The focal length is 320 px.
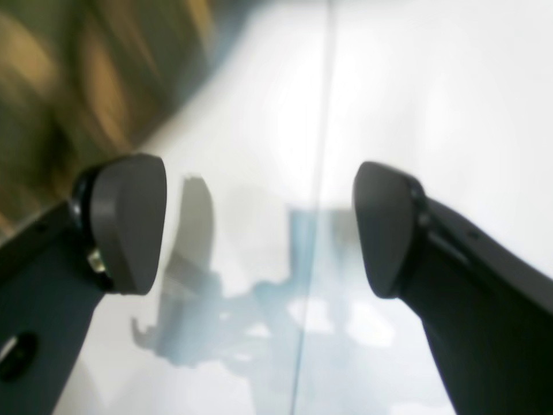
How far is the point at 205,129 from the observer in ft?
0.450

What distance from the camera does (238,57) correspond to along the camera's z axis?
13.1 cm

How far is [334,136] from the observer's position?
0.425 feet

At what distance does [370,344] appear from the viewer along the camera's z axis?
138 mm

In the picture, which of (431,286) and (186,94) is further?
(186,94)

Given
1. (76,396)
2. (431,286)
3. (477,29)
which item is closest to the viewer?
(431,286)

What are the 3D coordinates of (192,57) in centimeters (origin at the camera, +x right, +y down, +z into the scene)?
(-3.6, -6.4, 13.3)

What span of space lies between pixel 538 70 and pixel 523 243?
0.204 feet

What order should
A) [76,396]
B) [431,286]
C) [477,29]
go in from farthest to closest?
[76,396]
[477,29]
[431,286]

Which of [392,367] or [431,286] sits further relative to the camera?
[392,367]

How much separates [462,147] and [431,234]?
0.069m

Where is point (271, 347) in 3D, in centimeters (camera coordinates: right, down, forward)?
(-0.3, 6.4, 14.5)

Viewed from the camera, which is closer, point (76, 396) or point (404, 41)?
point (404, 41)

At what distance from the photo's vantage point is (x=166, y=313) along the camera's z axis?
151 millimetres

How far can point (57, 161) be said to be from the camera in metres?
0.146

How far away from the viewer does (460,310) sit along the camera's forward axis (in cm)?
6.5

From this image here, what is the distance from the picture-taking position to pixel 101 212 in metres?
0.067

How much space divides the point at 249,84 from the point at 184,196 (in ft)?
0.186

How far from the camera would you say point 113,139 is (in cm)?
13.9

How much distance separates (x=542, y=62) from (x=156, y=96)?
0.148m

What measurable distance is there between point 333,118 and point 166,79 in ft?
0.242

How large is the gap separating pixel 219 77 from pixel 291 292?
9.8 cm

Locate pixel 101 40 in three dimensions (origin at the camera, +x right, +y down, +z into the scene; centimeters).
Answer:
(-7.5, -7.1, 13.0)
